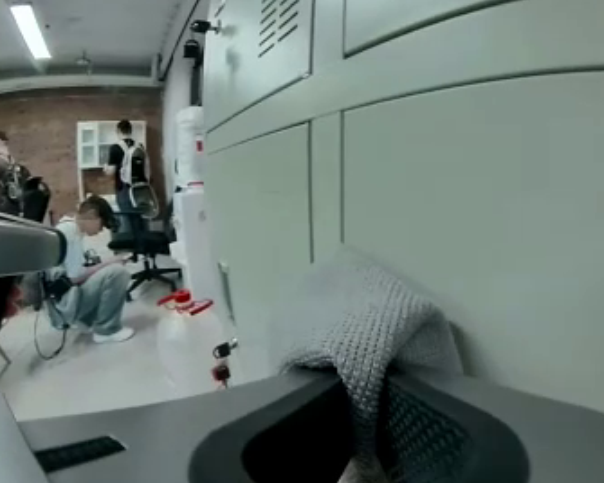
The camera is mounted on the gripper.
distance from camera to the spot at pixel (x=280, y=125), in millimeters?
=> 198
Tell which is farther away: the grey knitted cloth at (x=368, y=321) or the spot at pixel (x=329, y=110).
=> spot at pixel (x=329, y=110)
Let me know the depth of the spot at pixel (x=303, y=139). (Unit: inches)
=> 6.9
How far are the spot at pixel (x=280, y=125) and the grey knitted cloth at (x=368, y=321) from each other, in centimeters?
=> 15.8
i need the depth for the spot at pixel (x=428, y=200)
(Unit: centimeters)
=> 10.5
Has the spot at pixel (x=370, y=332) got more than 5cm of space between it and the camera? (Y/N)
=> Y.
